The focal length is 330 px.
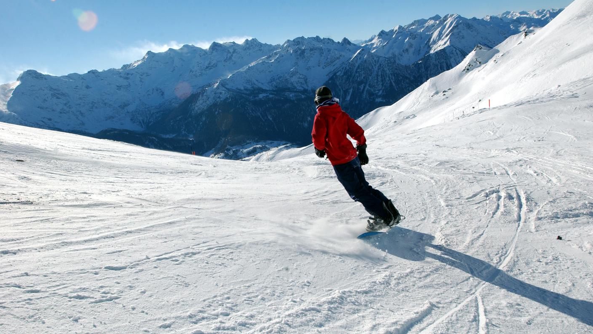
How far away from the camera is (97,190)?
687 cm

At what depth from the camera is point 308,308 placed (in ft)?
9.68

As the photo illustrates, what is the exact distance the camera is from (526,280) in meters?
3.62

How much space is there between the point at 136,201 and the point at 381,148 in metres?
13.7

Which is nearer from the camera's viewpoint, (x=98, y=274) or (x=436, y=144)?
(x=98, y=274)

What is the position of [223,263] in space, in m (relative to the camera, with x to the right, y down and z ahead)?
(-0.82, 1.07, 3.65)

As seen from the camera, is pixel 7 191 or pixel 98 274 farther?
pixel 7 191

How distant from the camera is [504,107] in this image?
72.5 ft

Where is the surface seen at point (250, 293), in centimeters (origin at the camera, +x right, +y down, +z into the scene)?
(-44, 120, 310)

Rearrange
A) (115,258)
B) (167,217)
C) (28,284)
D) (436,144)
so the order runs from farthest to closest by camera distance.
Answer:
(436,144) → (167,217) → (115,258) → (28,284)

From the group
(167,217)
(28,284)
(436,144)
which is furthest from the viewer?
(436,144)

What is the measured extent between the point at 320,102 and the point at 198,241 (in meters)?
2.73

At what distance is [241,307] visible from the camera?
9.37 ft

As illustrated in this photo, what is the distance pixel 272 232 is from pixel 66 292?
2.55m

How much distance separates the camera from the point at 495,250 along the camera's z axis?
14.4 feet

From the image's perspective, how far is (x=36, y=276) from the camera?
2954 millimetres

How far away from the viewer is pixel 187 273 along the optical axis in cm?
333

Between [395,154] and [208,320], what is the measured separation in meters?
12.2

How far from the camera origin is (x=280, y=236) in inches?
182

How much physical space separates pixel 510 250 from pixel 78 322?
487cm

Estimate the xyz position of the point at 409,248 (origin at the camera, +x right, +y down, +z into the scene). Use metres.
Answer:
(1.57, 1.13, 4.53)

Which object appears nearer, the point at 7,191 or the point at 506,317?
the point at 506,317

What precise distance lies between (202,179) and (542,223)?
8193 mm
